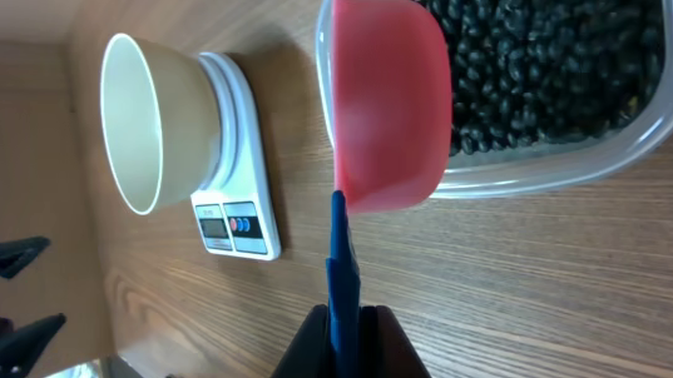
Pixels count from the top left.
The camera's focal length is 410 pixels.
**Question:** Point (543, 21) — depth (m)? Format: JSON
**Answer:** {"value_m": 0.161}

**Question:** Point (567, 323) — depth (m)? Format: JSON
**Answer:** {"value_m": 0.217}

**Question:** Point (361, 124) — depth (m)? Format: JSON
**Answer:** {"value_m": 0.119}

**Question:** Point (480, 298) — depth (m)? Format: JSON
**Answer:** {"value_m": 0.254}

**Question:** Point (564, 112) — depth (m)? Format: JSON
**Answer:** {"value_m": 0.164}

**Question:** Point (164, 329) — depth (m)? Format: JSON
**Answer:** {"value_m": 0.743}

**Question:** For this image, determine the depth of point (123, 338). Use m. Format: JSON
**Answer:** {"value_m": 0.991}

